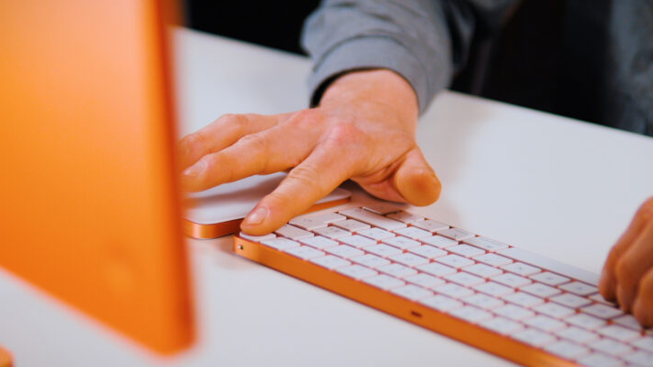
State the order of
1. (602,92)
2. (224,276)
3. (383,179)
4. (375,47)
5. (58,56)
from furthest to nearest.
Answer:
(602,92), (375,47), (383,179), (224,276), (58,56)

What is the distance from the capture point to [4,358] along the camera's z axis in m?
0.33

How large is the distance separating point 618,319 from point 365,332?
141 millimetres

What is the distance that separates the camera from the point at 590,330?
0.38 m

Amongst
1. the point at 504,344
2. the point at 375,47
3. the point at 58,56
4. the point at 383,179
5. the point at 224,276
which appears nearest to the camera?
the point at 58,56

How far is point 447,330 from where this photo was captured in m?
0.39

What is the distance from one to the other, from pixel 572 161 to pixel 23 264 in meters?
0.59

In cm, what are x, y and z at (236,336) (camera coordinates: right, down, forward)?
(-5, 8, 38)

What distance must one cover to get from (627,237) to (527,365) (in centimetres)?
13

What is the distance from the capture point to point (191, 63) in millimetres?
930

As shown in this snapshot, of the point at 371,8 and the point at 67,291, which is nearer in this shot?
the point at 67,291

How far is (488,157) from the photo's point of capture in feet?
2.29

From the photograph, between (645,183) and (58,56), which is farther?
(645,183)

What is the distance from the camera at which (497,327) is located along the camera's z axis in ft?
1.23

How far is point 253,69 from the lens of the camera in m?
0.94

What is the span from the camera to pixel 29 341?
361 mm

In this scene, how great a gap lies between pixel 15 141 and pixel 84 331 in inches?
7.3

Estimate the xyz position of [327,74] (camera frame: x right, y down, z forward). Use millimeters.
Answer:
(1, -119, 765)

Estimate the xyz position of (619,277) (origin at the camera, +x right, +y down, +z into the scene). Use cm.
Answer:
(17, 5, 41)

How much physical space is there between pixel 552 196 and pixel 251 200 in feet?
0.88

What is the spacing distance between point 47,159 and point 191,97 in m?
0.58

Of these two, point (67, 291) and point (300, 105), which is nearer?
point (67, 291)

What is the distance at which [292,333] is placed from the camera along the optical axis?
1.26 ft
